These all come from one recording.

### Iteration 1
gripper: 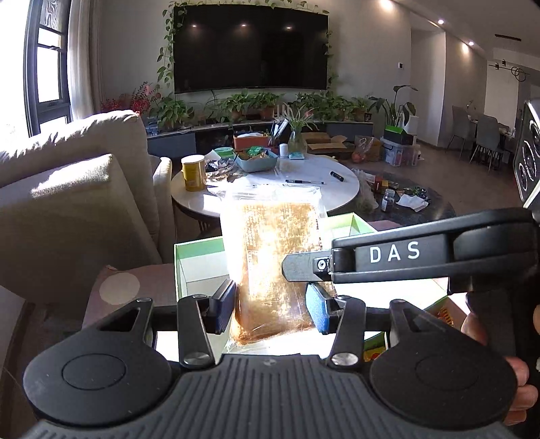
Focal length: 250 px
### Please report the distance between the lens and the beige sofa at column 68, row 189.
about 30.4 cm

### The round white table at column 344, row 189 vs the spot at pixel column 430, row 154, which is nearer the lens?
the round white table at column 344, row 189

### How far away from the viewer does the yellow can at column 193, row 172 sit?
about 85.6 cm

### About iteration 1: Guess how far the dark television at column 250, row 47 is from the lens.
about 198.7 cm


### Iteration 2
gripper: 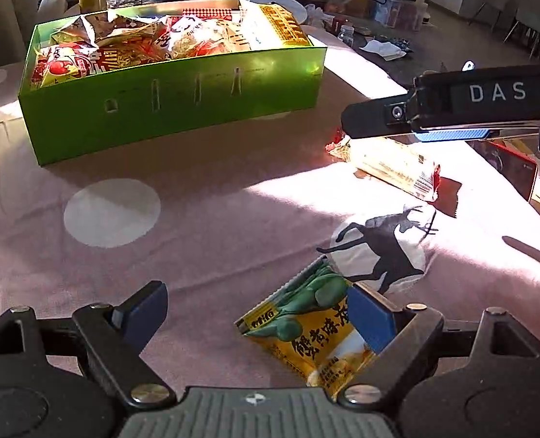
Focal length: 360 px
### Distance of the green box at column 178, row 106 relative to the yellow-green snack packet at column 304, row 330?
about 21.0 cm

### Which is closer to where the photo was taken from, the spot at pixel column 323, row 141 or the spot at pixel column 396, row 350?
the spot at pixel column 396, row 350


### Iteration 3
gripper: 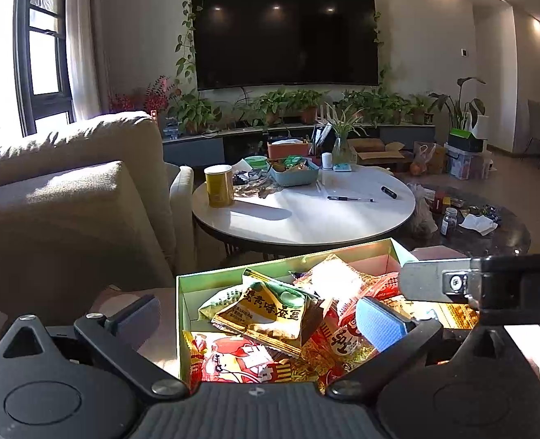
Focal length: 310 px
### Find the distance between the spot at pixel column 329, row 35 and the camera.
about 223.1 cm

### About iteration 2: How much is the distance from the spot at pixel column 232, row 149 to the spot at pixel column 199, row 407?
about 26.0 cm

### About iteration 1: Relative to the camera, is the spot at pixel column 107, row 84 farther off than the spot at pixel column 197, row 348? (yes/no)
yes

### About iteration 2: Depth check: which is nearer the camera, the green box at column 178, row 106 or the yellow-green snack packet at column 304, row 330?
the yellow-green snack packet

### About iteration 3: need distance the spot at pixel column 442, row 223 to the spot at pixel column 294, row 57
about 197.2 cm

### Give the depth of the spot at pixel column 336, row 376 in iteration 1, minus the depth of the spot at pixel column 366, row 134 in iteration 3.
-241.0 cm

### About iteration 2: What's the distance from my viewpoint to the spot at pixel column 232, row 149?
about 30.0 cm

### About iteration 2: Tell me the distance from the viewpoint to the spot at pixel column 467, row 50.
about 260.3 cm

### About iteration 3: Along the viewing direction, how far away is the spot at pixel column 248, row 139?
about 233.0 cm

